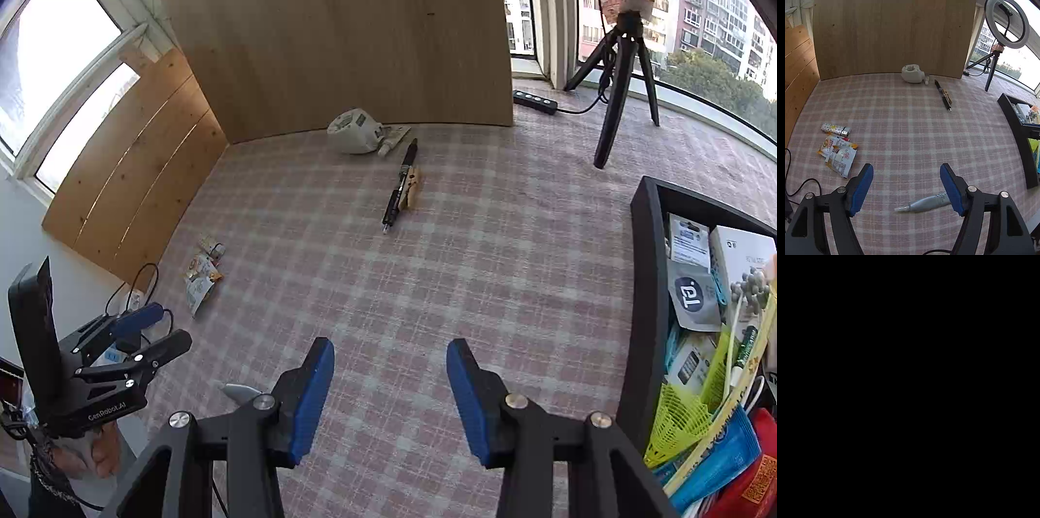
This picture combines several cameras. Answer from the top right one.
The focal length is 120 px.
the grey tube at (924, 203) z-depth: 18cm
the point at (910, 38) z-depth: 30cm
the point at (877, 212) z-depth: 16cm
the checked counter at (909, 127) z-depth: 27cm
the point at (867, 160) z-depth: 22cm
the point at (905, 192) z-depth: 19cm
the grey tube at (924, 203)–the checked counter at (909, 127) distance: 16cm
